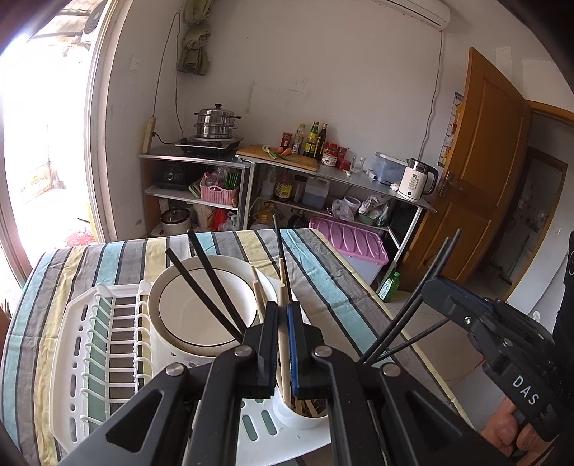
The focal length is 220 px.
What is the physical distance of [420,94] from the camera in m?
1.06

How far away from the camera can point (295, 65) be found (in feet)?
3.64

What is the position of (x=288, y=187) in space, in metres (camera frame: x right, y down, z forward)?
(0.031, -0.432, 1.452)

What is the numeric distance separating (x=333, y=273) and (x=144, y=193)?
137.8cm

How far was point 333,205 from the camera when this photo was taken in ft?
4.86

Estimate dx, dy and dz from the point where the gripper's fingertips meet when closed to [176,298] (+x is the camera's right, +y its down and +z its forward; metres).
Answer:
(-0.130, 0.023, 0.111)

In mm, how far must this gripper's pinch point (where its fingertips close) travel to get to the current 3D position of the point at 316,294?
273

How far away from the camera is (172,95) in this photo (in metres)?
1.08

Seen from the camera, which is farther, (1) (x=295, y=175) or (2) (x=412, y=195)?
(1) (x=295, y=175)

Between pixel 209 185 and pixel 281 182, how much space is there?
486 mm

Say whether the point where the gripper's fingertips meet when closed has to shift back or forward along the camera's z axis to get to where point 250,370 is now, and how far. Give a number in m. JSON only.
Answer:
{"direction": "back", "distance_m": 0.057}

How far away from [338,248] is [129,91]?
5.029ft

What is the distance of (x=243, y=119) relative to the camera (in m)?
1.35

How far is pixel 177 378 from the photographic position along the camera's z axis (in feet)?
0.20

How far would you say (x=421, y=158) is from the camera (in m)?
1.33

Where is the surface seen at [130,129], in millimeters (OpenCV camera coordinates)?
(-874, -691, 877)

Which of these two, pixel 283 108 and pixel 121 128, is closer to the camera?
pixel 121 128

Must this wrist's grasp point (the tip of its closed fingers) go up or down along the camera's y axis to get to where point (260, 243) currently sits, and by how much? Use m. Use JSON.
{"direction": "up", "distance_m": 0.052}

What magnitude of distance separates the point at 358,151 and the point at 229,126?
883 millimetres

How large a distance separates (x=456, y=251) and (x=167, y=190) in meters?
2.15

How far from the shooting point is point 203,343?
0.20m

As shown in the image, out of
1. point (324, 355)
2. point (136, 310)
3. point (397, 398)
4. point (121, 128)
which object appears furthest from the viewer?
point (121, 128)

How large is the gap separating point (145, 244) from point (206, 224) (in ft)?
3.88

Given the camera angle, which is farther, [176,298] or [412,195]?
[412,195]

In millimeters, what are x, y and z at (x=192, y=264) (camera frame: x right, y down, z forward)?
(-124, 17, 279)

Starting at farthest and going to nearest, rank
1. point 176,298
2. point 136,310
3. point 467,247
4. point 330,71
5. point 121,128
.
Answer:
point 467,247 → point 330,71 → point 121,128 → point 136,310 → point 176,298

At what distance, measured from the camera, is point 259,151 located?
117.6 cm
